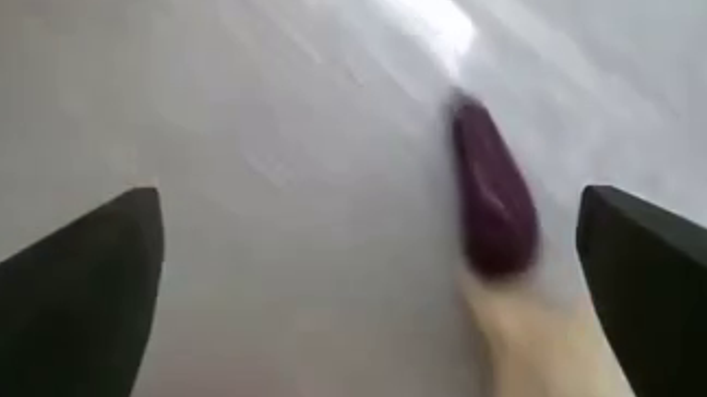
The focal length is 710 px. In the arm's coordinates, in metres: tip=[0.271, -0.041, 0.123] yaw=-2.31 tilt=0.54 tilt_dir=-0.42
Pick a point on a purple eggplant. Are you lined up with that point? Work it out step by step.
Purple eggplant: pixel (498, 214)
Where the gripper would land: (407, 216)
Offset right in the image: about 0.029 m
Offset up in the image: about 0.001 m
Image right, in the arm's axes = (cos(yaw), sin(yaw)) = (cos(-2.31), sin(-2.31)) = (-0.674, -0.739)
Image up, in the arm's axes = (-sin(yaw), cos(yaw)) = (0.739, -0.674)
Move = offset right * image right + offset up * image up = 0.029 * (-0.674, -0.739) + 0.001 * (0.739, -0.674) = (-0.019, -0.022) m
New position = tip + move = (0.271, -0.041) + (-0.019, -0.022) = (0.252, -0.063) m
Distance to move = sqrt((-0.019)^2 + (-0.022)^2) = 0.029 m
Lined up (within 0.02 m)? 0.029 >= 0.02, so no
